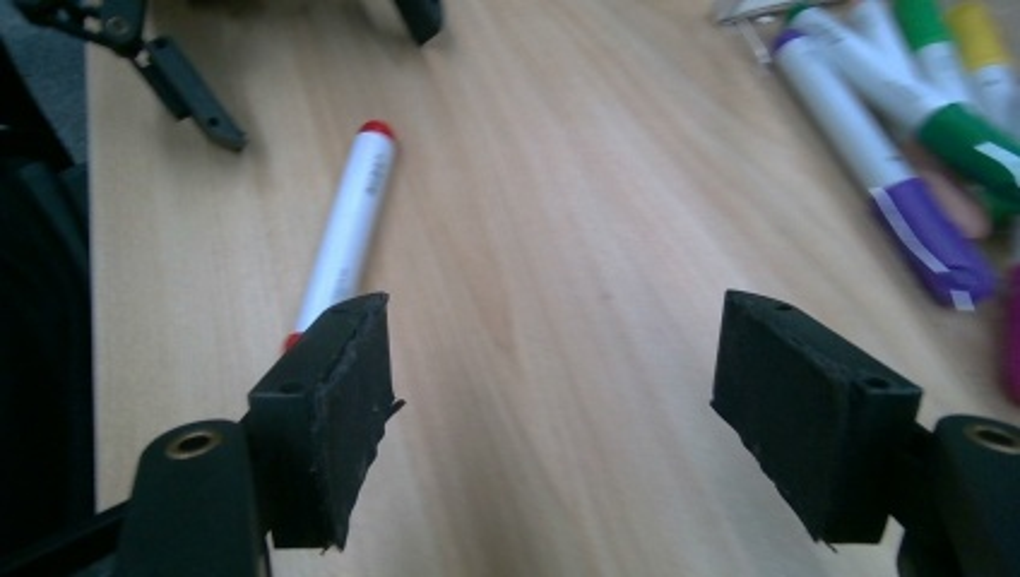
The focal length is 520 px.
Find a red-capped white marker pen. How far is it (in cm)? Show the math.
Location: (335, 282)
Endpoints: (325, 232), (369, 246)
Apparent span = sqrt((369 - 325)^2 + (246 - 232)^2) = 46 px
True span: about 1.5 cm
Distance = focal length * true span / apparent span = 520 * 1.5 / 46 = 17.0 cm
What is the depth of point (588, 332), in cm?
17.2
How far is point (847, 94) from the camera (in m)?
0.210
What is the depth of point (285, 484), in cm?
6.8
